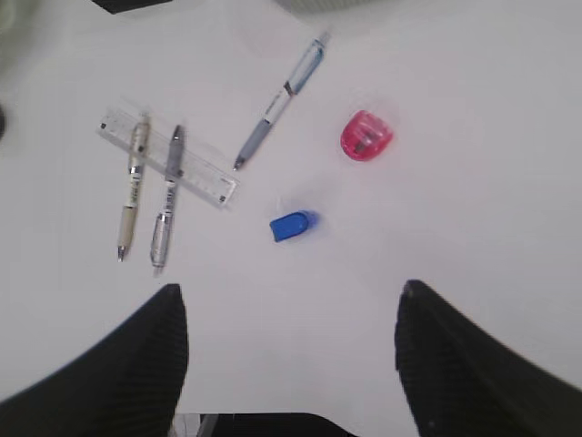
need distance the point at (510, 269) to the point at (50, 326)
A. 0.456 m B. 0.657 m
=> A.
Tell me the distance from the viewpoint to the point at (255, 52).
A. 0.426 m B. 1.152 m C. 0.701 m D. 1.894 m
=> A.
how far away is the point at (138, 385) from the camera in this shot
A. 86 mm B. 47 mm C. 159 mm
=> A.
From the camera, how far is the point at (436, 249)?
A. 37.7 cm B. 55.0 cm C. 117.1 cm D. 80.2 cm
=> A.
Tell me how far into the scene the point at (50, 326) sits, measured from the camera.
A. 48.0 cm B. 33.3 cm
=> A.
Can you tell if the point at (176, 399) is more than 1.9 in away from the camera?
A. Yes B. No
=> A.
